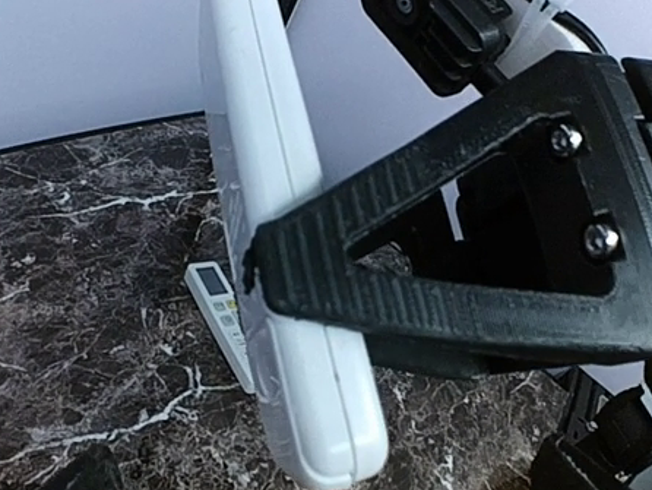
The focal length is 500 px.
Estimate how far from the lens the spot at (645, 442) is.
A) 1372 mm
B) 411 mm
C) 2509 mm
D) 751 mm
B
Estimate the real-world distance between the spot at (76, 383) and the spot at (215, 32).
A) 718 mm
B) 356 mm
C) 1449 mm
B
Say how far the spot at (120, 335) is from the spot at (170, 206).
A) 146 mm
B) 74 mm
C) 205 mm
D) 104 mm
C
